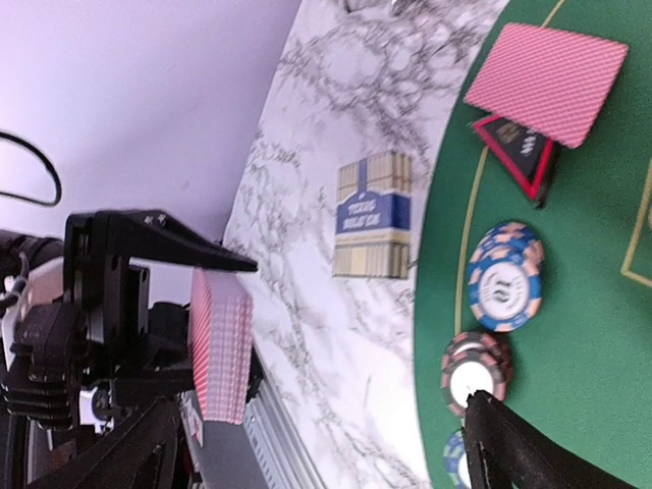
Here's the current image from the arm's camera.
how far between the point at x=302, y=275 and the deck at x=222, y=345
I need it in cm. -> Just about 22.5 centimetres.
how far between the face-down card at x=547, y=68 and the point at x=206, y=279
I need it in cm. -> Just about 20.4 centimetres.
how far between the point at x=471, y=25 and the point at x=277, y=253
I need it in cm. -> Just about 31.4 centimetres.
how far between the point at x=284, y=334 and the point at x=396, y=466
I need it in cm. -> Just about 19.7 centimetres.
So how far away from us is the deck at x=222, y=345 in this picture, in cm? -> Depth: 13.5 centimetres.
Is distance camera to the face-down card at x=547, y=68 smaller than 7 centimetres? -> no
